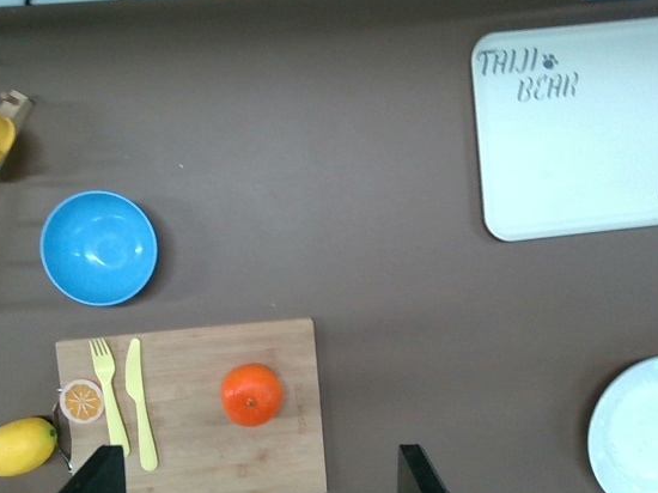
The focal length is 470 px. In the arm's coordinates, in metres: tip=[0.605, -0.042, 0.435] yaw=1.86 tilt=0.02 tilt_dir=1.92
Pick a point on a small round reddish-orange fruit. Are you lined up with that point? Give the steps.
Small round reddish-orange fruit: pixel (253, 391)
Going straight down, the gripper lands at: (277, 298)
Error right in the picture: about -0.030 m
Error up in the picture: about -0.101 m
Picture right, in the arm's axes = (cos(yaw), sin(yaw)) = (cos(1.86), sin(1.86)) = (-0.285, 0.958)
Picture up, in the arm's axes = (-sin(yaw), cos(yaw)) = (-0.958, -0.285)
Move = error right * picture right + error up * picture up = -0.030 * (-0.285, 0.958) + (-0.101) * (-0.958, -0.285) = (0.105, 0.000) m
Target = tip + move = (0.605, -0.042) + (0.105, 0.000) = (0.710, -0.042) m
Distance to move = sqrt(0.105^2 + 0.000^2) = 0.105 m
Lined up (within 0.02 m)? 0.105 >= 0.02, so no
